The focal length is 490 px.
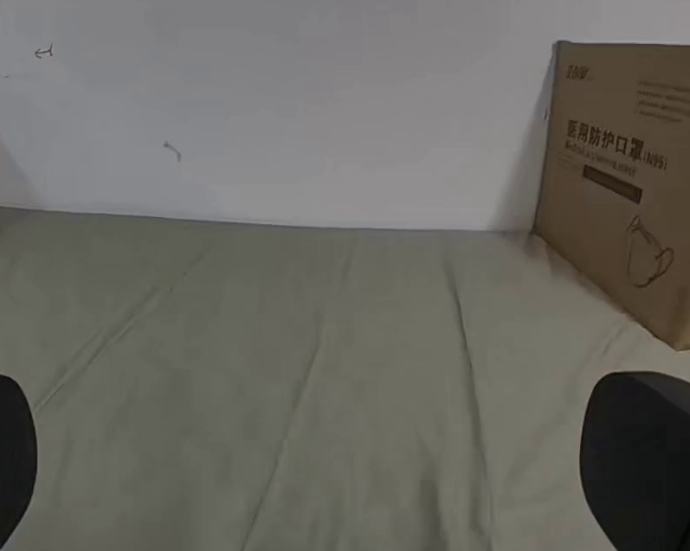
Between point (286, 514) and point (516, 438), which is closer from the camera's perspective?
point (286, 514)

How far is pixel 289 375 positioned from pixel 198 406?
12.8 centimetres

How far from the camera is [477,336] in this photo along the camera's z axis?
76.1cm

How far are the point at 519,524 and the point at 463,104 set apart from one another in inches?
36.67

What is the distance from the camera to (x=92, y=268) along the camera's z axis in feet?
2.73

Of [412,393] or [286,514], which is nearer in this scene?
[286,514]

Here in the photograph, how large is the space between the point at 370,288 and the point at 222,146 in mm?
489

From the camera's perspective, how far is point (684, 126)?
0.69 m

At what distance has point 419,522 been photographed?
443 mm

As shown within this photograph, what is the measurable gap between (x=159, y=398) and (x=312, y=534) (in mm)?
253

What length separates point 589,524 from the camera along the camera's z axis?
1.415ft

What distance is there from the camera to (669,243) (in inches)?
29.85

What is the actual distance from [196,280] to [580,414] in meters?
0.65

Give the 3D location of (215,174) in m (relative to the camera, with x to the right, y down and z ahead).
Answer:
(-0.303, -0.230, 1.103)

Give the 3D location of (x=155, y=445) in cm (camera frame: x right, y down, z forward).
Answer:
(-19.6, 19.2, 49.5)

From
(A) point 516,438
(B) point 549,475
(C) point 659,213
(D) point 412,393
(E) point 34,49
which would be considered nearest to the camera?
(B) point 549,475

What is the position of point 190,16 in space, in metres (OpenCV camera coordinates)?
(-0.343, -0.561, 0.936)

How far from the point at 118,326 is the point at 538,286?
29.98 inches

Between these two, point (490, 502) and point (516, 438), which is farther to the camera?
point (516, 438)

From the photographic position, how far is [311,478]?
48.6cm

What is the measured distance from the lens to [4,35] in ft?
2.92

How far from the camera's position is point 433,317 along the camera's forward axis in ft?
2.67

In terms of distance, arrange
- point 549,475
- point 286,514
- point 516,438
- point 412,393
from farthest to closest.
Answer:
point 412,393 > point 516,438 > point 549,475 > point 286,514
